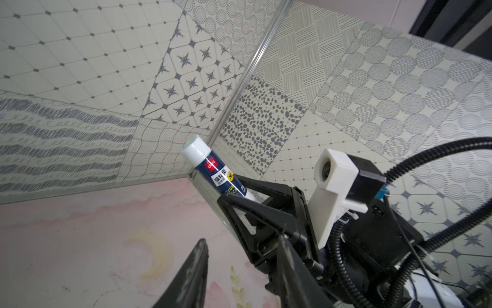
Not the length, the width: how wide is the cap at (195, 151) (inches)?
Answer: 0.9 inches
